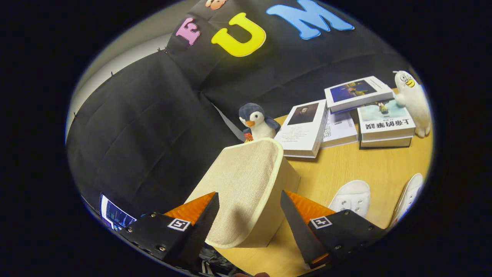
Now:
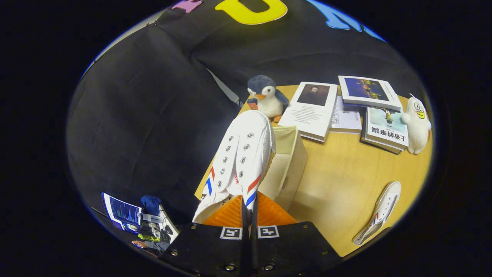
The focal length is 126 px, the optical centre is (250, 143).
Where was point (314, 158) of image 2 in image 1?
[308, 178]
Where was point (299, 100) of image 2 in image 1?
[289, 123]
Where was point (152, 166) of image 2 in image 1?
[157, 190]
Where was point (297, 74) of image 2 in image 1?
[290, 101]
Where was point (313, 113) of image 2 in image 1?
[301, 131]
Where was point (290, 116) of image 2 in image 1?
[280, 139]
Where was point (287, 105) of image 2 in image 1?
[278, 130]
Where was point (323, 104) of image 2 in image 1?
[311, 120]
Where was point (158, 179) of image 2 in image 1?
[161, 204]
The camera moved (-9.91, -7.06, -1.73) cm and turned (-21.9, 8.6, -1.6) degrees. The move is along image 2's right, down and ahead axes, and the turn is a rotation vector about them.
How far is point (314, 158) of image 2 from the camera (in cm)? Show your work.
Match in image 1: (308, 178)
Lens distortion: too large to triangulate
Depth ≈ 36.7 cm
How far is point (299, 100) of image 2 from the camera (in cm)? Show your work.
Match in image 1: (289, 123)
Lens distortion: too large to triangulate
Depth ≈ 43.8 cm
